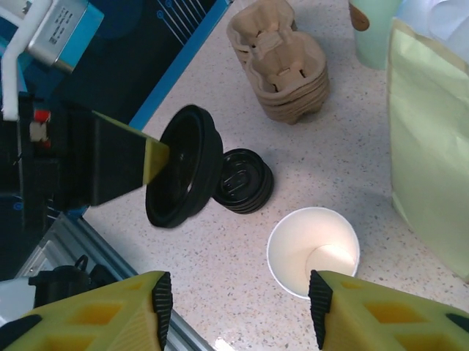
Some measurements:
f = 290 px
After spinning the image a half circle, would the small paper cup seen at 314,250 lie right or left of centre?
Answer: Left.
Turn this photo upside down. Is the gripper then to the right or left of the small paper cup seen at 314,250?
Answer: Right.
